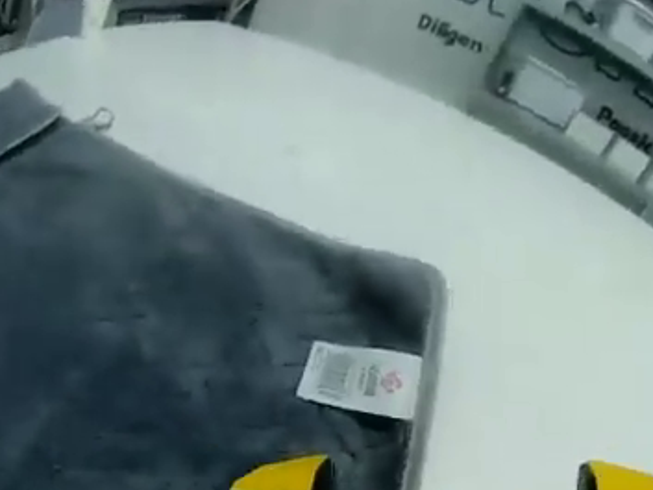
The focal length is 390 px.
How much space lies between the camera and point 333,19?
2.33 m

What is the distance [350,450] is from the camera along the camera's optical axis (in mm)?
142

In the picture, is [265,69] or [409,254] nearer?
[409,254]

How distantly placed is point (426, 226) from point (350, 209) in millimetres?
67

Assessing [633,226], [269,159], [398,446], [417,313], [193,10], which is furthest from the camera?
[193,10]

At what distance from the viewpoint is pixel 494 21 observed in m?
1.99

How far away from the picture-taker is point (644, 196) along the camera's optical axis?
152.8 cm

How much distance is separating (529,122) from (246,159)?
1.81 meters

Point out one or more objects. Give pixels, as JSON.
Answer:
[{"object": "towel", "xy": [71, 307]}]

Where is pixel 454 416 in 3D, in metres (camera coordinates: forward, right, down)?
(0.170, 0.059, 0.084)

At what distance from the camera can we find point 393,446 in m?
0.14

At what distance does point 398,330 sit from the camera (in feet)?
0.60

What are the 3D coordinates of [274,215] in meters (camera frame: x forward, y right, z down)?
(0.267, -0.036, -0.020)

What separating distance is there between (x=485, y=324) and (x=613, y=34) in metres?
1.83

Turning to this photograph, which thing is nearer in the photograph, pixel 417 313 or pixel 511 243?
pixel 417 313

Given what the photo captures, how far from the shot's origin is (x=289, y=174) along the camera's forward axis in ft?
1.07

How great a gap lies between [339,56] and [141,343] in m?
2.67

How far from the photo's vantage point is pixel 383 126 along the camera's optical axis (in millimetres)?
515
